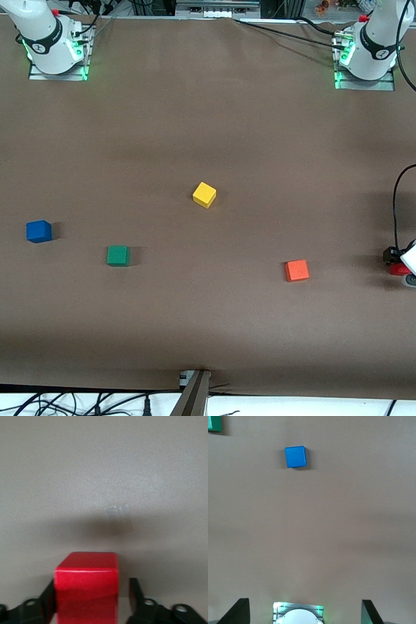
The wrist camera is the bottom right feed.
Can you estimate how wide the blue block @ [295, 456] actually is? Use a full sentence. The blue block @ [295, 456] measures 0.055 meters across.
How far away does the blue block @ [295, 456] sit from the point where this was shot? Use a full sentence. Relative to the camera, the blue block @ [295, 456] sits at a depth of 0.492 meters.
